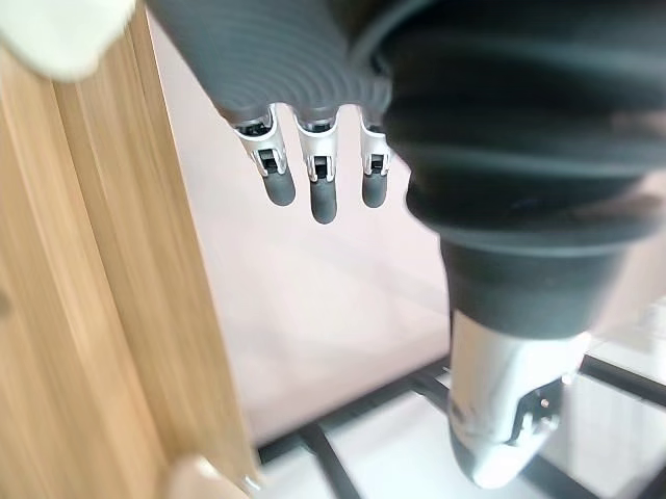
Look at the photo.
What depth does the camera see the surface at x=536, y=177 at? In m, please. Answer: Looks like 0.044 m.
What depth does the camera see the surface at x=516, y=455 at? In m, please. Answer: Looks like 0.065 m.
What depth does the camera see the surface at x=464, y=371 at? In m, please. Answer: Looks like 0.068 m.
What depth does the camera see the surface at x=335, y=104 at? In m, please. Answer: Looks like 0.080 m.
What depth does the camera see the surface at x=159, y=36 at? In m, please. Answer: Looks like 0.271 m.
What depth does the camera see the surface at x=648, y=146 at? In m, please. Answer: Looks like 0.040 m.
